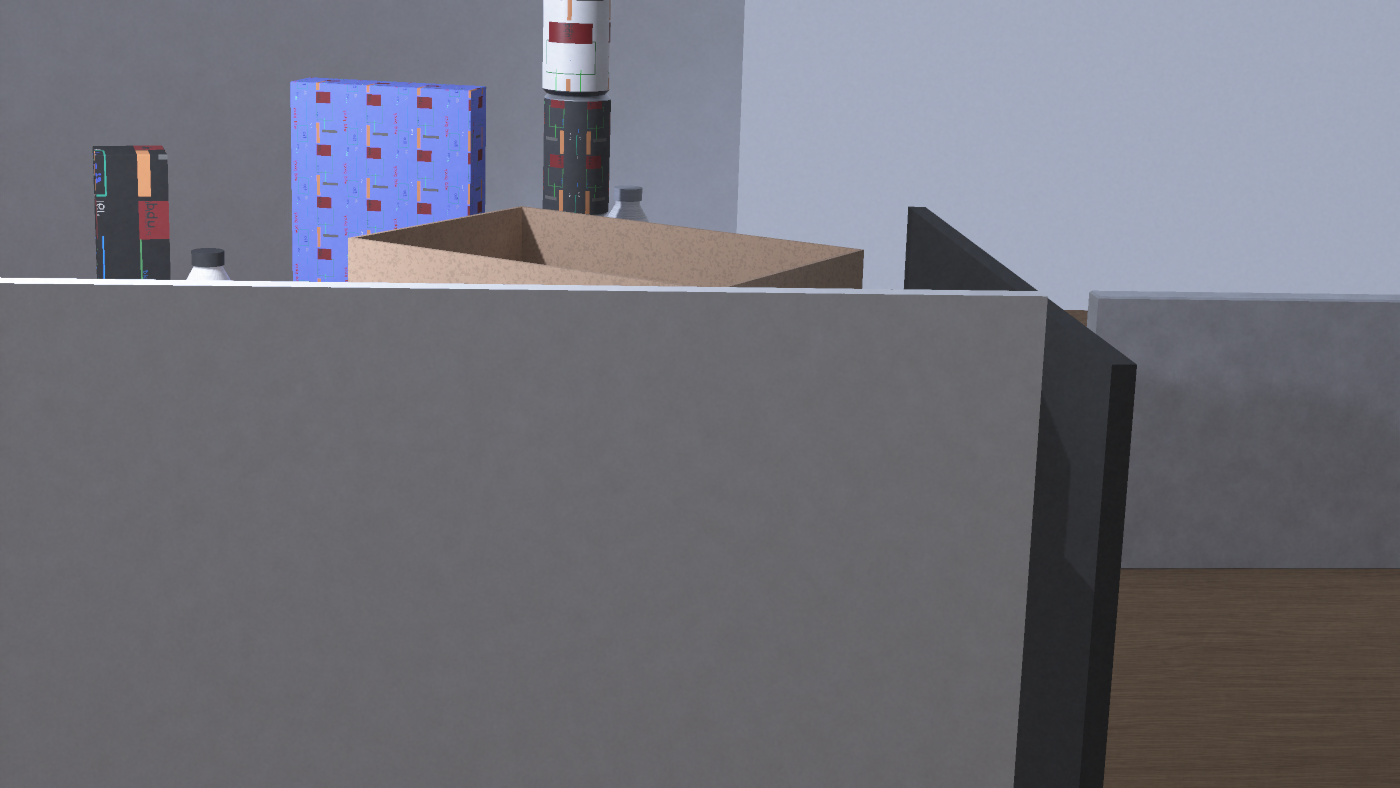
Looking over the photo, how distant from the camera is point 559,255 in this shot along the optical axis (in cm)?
210.9

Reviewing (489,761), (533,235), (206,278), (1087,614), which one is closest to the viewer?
(489,761)

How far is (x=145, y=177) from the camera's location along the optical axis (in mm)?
2069

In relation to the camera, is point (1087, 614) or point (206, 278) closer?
point (1087, 614)

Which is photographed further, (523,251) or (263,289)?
(523,251)

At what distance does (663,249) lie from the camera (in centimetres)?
204.4

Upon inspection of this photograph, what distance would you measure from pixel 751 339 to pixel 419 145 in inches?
28.17

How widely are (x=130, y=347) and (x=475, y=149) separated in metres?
0.71

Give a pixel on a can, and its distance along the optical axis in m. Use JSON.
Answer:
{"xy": [576, 153], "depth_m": 2.120}

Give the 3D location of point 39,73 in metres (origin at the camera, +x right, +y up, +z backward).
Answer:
(-1.709, 0.829, -5.580)

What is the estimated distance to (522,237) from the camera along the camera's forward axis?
2.13 metres

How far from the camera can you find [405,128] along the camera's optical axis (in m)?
2.15

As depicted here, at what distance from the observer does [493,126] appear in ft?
22.32

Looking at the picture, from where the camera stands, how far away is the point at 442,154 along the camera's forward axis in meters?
2.15

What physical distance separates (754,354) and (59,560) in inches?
20.35

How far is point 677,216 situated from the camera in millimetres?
7528

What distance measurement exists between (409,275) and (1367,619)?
2600 mm

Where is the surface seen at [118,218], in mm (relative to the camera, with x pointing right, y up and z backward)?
(-558, 168, -2070)
